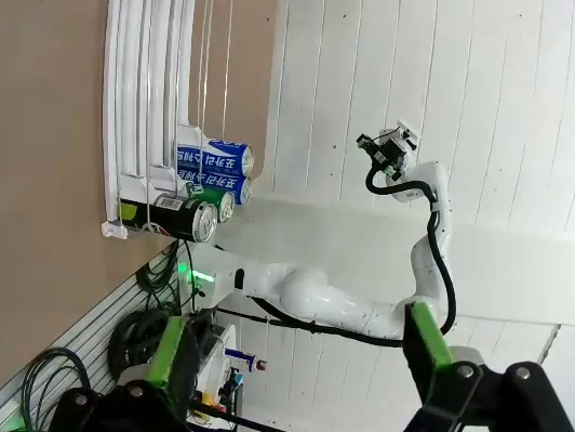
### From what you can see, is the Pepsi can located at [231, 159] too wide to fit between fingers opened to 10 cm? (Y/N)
N.

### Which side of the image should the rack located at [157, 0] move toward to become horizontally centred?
right

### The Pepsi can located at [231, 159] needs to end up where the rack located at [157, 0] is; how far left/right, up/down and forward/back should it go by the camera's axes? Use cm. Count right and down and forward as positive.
[-10.1, -23.0, -11.3]

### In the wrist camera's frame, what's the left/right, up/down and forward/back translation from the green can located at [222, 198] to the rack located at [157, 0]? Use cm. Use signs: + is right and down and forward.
[-9.9, -29.2, -5.4]

